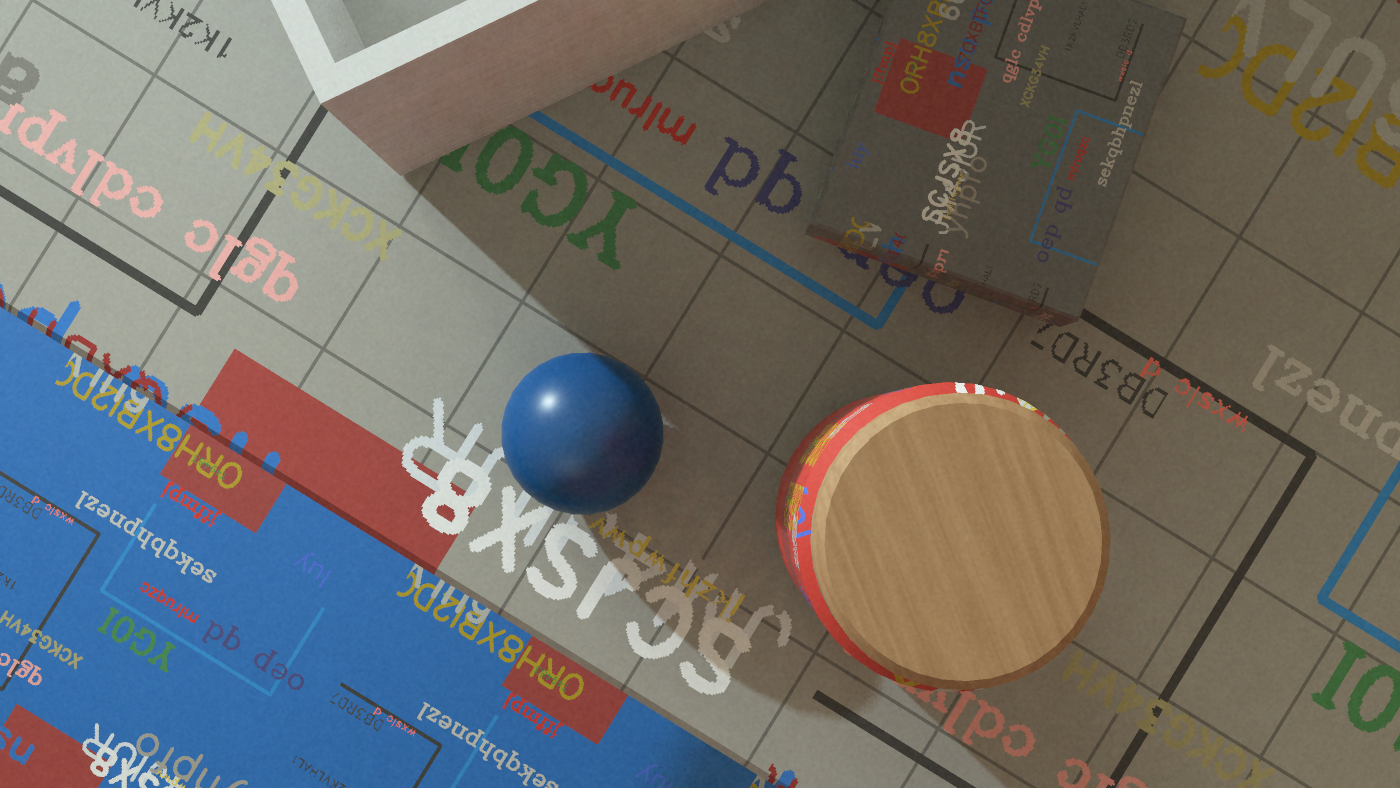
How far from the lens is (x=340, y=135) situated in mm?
555

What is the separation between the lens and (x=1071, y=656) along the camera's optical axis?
553mm

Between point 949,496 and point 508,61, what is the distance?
0.468 feet

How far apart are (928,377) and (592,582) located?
0.100 metres

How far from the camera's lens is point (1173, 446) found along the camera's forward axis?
55.4 cm

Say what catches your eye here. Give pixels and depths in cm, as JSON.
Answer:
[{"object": "jar", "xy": [944, 534], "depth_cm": 41.9}]

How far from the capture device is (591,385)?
0.518 m

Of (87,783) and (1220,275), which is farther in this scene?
(87,783)

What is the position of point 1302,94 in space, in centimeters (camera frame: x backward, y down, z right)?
(-55.6, -7.7, 15.4)

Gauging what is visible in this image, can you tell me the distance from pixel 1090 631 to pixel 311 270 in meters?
0.219

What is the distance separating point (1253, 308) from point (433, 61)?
229 mm

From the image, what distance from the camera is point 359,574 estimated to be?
117.9 centimetres

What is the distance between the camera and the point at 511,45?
0.464 meters

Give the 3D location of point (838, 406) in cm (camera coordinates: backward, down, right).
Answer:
(-55.4, 0.3, 3.5)

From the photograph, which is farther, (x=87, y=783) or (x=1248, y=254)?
(x=87, y=783)

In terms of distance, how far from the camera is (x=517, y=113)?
1.789 feet

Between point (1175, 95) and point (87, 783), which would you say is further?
point (87, 783)

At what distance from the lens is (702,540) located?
1.816 ft
